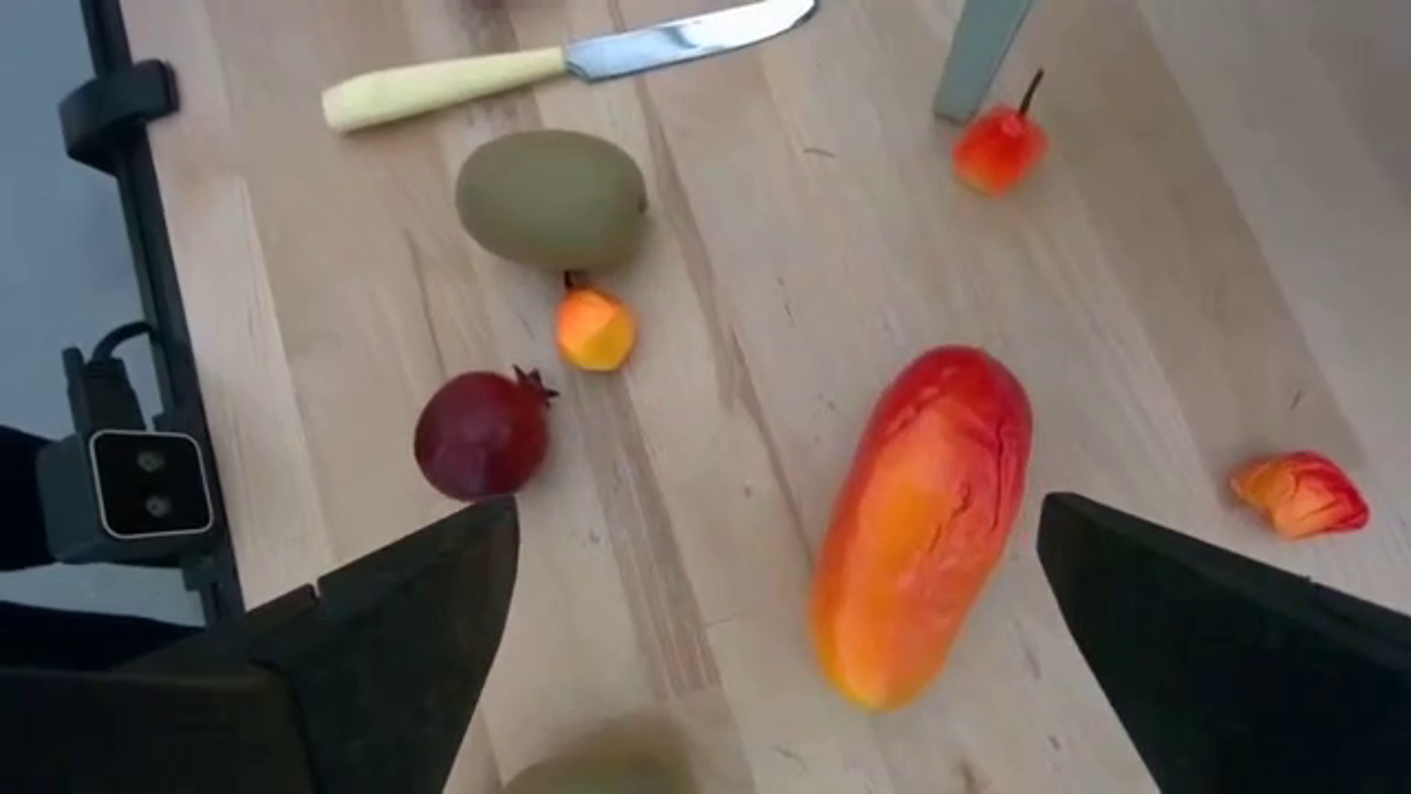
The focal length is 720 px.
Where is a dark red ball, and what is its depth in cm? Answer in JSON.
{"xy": [479, 433], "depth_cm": 24.6}
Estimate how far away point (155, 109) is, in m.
0.33
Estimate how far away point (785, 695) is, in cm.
26.0
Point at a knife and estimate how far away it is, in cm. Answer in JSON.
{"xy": [561, 62], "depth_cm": 30.0}
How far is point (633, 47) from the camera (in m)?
0.30
